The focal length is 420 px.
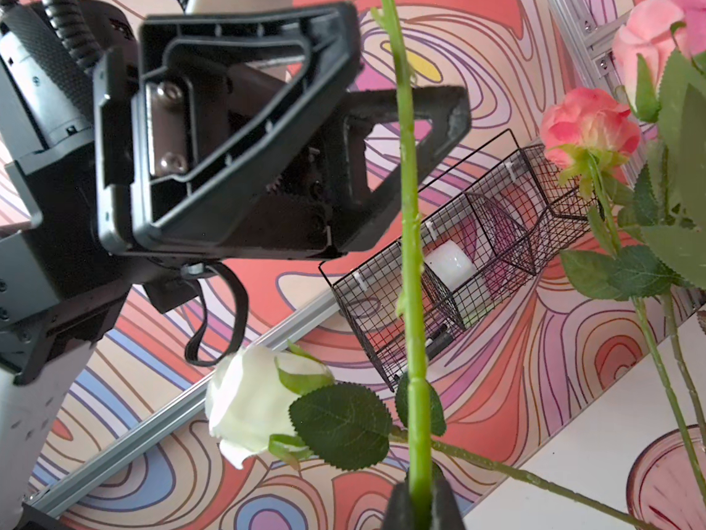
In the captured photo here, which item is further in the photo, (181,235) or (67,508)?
(67,508)

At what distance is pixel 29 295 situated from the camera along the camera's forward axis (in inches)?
8.66

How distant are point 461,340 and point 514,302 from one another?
4.30 inches

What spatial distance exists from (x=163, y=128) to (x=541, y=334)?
0.68m

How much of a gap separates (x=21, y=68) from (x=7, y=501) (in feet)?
0.85

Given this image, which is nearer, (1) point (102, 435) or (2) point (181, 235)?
(2) point (181, 235)

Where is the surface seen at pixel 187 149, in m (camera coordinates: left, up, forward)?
(0.050, 0.034, 0.138)

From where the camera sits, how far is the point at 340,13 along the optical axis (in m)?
0.10

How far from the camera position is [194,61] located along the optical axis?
14.0cm

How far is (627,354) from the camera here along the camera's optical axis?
2.280 feet

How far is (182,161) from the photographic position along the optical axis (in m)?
0.14

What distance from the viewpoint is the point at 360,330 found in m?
0.58

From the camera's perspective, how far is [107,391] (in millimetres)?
618

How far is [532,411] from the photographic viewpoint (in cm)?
68.5

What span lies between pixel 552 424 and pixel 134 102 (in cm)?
76.3

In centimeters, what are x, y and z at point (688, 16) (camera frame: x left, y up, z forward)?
(-15.3, 10.6, 16.8)

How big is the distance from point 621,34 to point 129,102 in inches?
9.43

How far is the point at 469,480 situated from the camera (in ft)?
2.22

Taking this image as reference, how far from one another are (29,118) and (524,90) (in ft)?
2.08

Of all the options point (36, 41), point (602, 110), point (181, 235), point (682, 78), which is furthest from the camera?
point (602, 110)

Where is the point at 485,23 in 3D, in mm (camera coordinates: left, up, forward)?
(-210, 355, 626)

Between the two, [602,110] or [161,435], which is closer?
[602,110]

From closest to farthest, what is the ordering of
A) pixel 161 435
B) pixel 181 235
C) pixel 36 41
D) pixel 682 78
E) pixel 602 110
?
pixel 181 235 → pixel 682 78 → pixel 36 41 → pixel 602 110 → pixel 161 435
